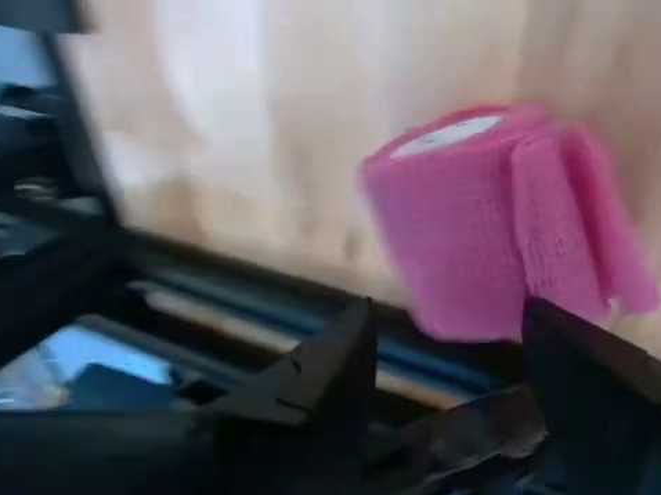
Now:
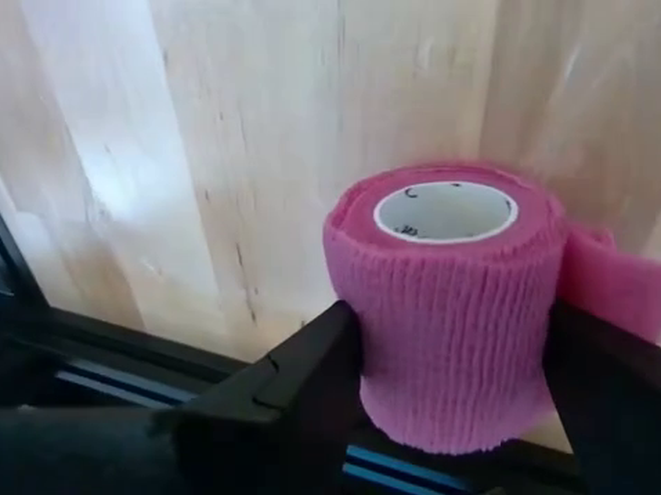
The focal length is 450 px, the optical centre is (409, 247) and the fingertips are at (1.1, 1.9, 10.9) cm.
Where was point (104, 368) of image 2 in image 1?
[182, 278]
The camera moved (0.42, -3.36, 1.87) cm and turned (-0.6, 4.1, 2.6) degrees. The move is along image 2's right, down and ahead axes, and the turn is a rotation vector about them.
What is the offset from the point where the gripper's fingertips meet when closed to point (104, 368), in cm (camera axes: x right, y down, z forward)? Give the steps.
Same point in image 1: (182, 278)
Lens distortion: small
With the camera's turn undone = (182, 278) rotated by (0.6, -4.1, -2.6) degrees = (142, 286)
Disparity in y = 286 - 368 = -82 px
Pixels from centre = 286 - 247 = 39 px
Depth = (focal length · move down - pixels from centre · move ahead) / disparity = (450 · (-3.36) - 39 · 1.87) / (-82) = (-1512 - 72.93) / (-82) = -1584.93 / (-82) = 19.3 cm
Right of the camera ≈ -13.2 cm
Down from the camera ≈ 5.3 cm
From the fingertips = (right, down, depth) - fingertips = (-13.2, 5.3, 19.3) - (1.1, 1.9, 10.9) = (-14.3, 3.4, 8.4) cm
Between the fingers? no
